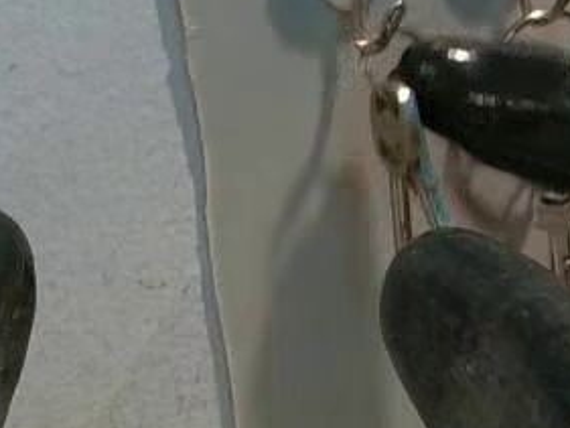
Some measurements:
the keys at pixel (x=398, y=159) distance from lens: 0.23 m
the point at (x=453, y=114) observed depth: 0.20 m
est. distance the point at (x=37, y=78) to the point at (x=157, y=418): 0.11 m
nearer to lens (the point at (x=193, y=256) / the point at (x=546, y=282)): The point at (x=546, y=282)
